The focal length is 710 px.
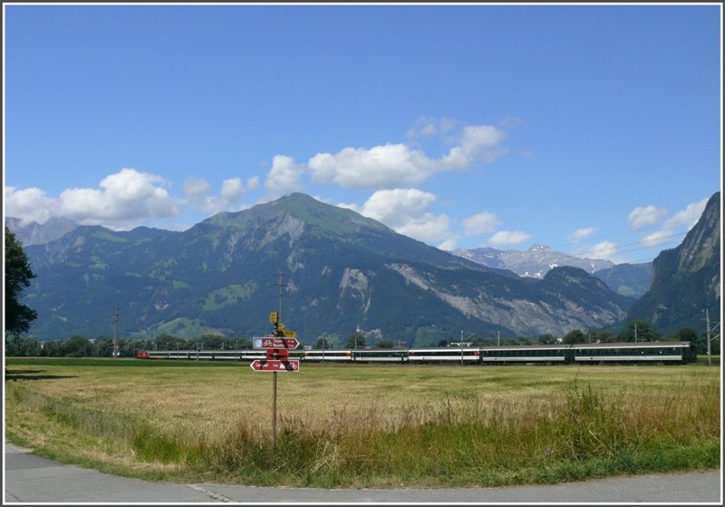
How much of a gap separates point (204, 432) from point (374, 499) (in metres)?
11.1

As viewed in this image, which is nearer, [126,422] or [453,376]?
[126,422]

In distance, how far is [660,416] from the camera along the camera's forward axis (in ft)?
50.3

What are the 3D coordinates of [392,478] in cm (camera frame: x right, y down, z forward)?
(53, 394, 1248)

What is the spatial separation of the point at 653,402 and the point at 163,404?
86.1 ft

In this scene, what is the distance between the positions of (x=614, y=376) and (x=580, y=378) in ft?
9.88

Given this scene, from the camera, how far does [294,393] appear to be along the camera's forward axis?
44844mm

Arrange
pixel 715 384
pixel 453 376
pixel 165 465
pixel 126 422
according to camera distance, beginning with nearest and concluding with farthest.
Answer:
pixel 165 465 < pixel 715 384 < pixel 126 422 < pixel 453 376

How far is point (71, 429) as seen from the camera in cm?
2300

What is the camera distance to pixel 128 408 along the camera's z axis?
33125 millimetres

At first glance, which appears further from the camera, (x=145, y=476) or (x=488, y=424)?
(x=488, y=424)

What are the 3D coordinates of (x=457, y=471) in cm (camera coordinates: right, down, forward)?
(170, 391, 1279)

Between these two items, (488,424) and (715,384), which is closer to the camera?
(488,424)

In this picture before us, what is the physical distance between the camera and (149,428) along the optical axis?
21.6 meters

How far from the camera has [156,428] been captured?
22.4 meters

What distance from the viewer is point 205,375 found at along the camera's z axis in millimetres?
77688

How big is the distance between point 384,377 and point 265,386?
17477 mm

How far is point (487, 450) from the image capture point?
13555 mm

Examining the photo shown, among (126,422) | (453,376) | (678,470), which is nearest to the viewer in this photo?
(678,470)

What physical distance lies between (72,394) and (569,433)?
122ft

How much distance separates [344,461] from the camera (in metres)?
13.4

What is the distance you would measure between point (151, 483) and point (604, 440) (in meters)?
8.62

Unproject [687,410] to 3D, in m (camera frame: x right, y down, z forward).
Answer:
(7.18, 3.47, 15.73)
